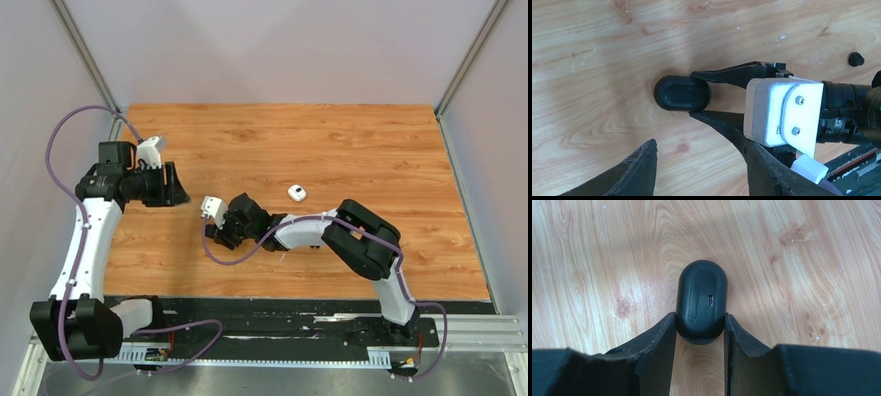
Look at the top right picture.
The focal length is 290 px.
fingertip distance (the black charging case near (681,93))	16.7 centimeters
